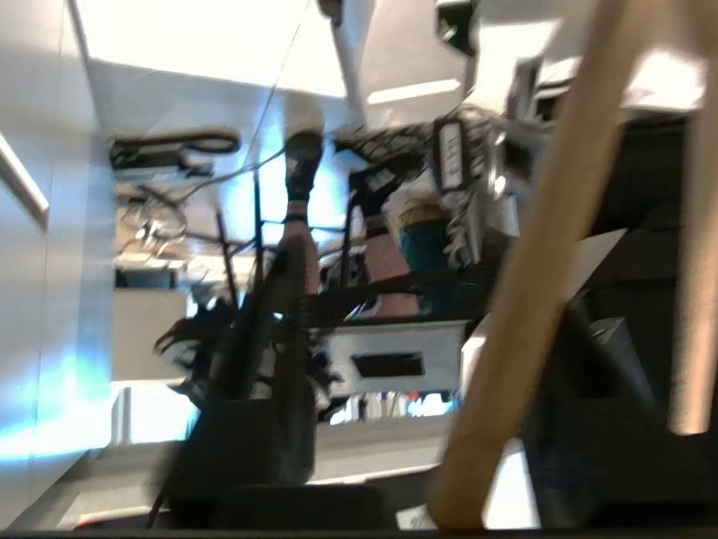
From the viewpoint of this photo, the point at (397, 227) is 168.9 centimetres away.
A string stretched from the point at (395, 37) to the point at (295, 178) would measure 84.5 centimetres.
The point at (19, 192) sits 49.2 centimetres from the camera.
